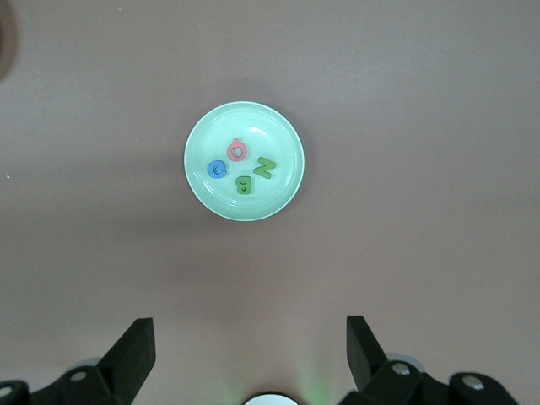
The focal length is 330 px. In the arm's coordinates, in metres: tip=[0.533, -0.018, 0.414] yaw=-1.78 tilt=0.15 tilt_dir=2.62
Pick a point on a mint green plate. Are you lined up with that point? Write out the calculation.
Mint green plate: at (245, 152)
Where the gripper would land: (273, 177)
Error right in the image: about -0.048 m
Error up in the image: about 0.044 m
Image right, in the arm's axes = (cos(yaw), sin(yaw)) = (cos(-1.78), sin(-1.78)) = (-0.208, -0.978)
Image up, in the arm's axes = (-sin(yaw), cos(yaw)) = (0.978, -0.208)
Move = error right * image right + error up * image up = -0.048 * (-0.208, -0.978) + 0.044 * (0.978, -0.208) = (0.053, 0.038) m
Target = tip + move = (0.533, -0.018) + (0.053, 0.038) = (0.586, 0.020) m
Length of the move = sqrt(0.053^2 + 0.038^2) = 0.065 m
Lined up (within 0.02 m)? 0.065 >= 0.02, so no
